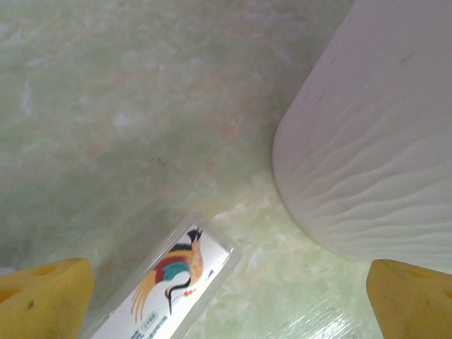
Relative to the claw's center line in the wrist camera, how far up or down is the glossy crane label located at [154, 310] in m? No need to be exact. Return JSON. Use signs: + is up.

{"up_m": -0.11}

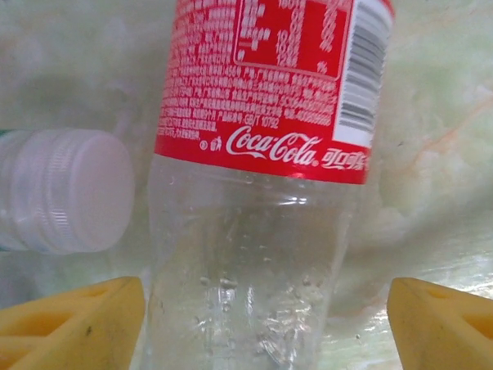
Relative to the claw's center line in the wrist camera, how far up or down is the red label in m? No need to be exact. Return JSON. Count up as positive.

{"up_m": 0.06}

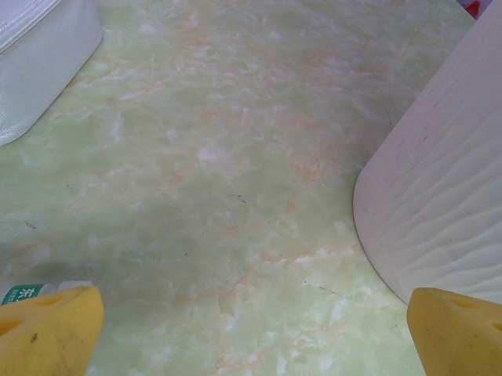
Relative to the claw's center line in the wrist camera, how far up or down is the small bottle in m? No need to be exact. Return JSON. Use signs: + is up.

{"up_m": -0.09}

